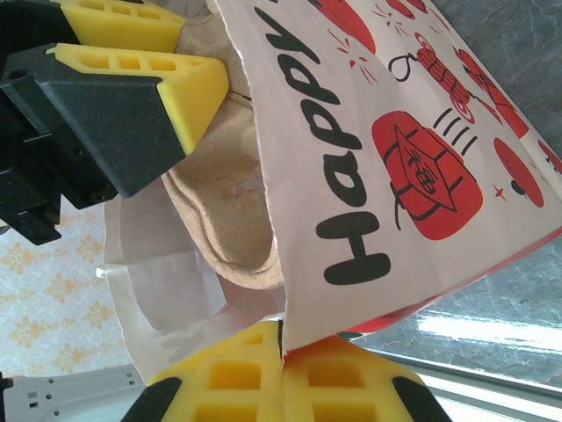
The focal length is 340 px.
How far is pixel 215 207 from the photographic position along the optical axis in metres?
0.161

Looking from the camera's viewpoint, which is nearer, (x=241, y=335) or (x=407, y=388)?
(x=407, y=388)

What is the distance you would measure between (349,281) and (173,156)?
9.8cm

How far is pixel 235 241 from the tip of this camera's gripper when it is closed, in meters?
0.074

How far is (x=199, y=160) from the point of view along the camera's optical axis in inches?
6.45

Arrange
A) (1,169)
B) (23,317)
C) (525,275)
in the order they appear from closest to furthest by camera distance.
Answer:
1. (1,169)
2. (525,275)
3. (23,317)

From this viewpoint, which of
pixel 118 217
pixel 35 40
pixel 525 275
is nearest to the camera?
pixel 35 40

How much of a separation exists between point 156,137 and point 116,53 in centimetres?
3.3

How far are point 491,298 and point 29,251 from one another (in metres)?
0.785

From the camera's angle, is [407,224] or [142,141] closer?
[407,224]

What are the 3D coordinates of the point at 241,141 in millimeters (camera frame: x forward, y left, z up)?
(170, 21, 33)

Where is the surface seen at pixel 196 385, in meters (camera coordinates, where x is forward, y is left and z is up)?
(0.060, 0.016, -0.031)

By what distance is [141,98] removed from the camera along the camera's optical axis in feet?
0.397

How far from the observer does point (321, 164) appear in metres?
0.087

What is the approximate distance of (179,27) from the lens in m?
0.158

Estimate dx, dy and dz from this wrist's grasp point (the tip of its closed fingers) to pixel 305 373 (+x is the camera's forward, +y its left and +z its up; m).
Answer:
(-0.029, -0.003, 0.004)

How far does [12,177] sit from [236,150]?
9.0 cm

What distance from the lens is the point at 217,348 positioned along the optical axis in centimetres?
7.4

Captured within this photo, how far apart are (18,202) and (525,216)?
197mm

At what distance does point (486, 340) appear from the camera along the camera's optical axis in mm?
281

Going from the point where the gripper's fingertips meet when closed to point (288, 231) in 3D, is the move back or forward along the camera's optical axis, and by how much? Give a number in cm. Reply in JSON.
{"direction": "back", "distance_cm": 1.9}

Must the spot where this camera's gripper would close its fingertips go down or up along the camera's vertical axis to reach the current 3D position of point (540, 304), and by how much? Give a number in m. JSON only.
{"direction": "down", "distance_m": 0.036}

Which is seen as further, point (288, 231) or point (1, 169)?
point (1, 169)

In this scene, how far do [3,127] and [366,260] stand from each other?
128 millimetres

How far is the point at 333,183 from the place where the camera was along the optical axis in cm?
8.6

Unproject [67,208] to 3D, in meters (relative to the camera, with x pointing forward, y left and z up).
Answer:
(0.730, 0.466, -0.001)

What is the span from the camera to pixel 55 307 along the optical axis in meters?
0.691
